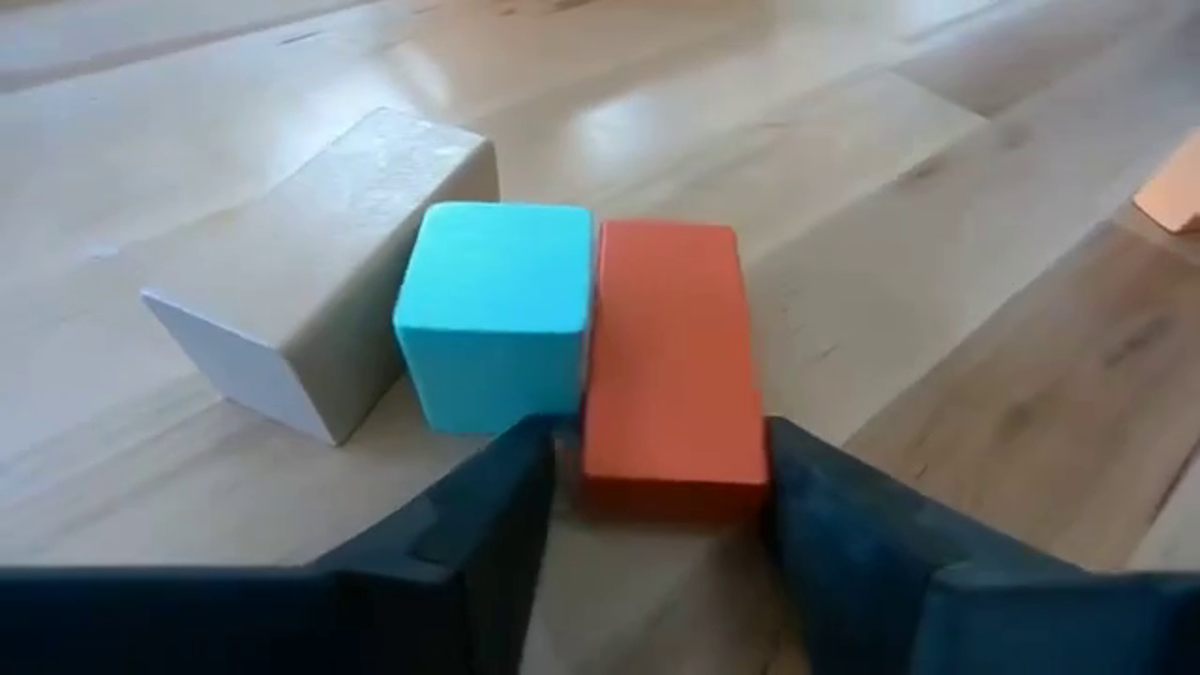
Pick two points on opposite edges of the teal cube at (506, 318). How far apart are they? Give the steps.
Real span ≈ 2.7 cm
Edges: (394, 315), (589, 321)
Span in the image = √((589 − 394)² + (321 − 315)²) = 195 px
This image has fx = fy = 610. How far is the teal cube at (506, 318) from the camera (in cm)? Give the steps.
Depth = focal length × real span ÷ span in the image = 610 × 2.7 ÷ 195 = 8.4 cm
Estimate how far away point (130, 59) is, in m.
0.175
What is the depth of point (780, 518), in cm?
9.3
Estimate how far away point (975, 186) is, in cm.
15.9
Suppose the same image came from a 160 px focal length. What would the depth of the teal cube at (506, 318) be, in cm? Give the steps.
Depth = focal length × real span ÷ span in the image = 160 × 2.7 ÷ 195 = 2.2 cm
